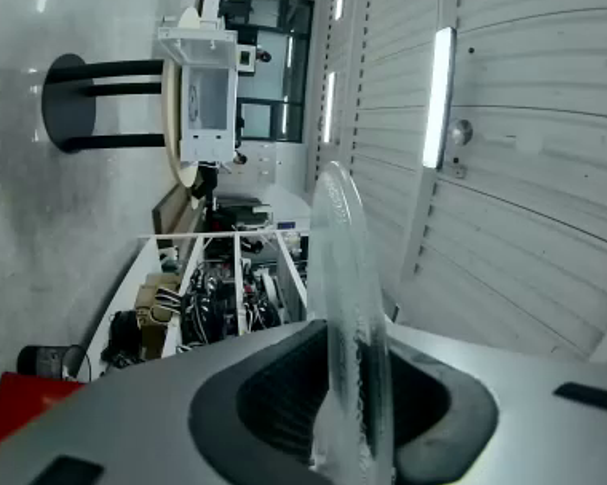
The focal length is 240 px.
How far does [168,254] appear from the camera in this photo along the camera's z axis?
9.785ft

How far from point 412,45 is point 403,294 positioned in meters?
3.258

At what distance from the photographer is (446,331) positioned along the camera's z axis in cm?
241.3

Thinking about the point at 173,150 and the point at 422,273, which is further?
the point at 422,273

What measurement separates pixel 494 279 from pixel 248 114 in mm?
6059

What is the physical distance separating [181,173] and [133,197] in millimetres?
1665

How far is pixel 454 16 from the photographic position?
4.999 feet

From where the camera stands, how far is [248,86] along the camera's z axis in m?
5.246

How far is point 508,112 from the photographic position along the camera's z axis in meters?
1.377

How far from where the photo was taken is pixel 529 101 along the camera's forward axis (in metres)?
1.186

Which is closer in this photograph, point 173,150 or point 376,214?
point 173,150

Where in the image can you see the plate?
(342, 310)

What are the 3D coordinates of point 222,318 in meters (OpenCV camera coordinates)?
(-0.582, 0.552, 1.723)

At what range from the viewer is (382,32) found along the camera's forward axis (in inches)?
107.01

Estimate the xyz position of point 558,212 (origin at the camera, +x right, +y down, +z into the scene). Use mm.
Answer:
(1820, -144, 1180)

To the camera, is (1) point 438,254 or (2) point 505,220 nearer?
(2) point 505,220

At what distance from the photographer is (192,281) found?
1947 millimetres

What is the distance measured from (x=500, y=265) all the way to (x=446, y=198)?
88.9cm
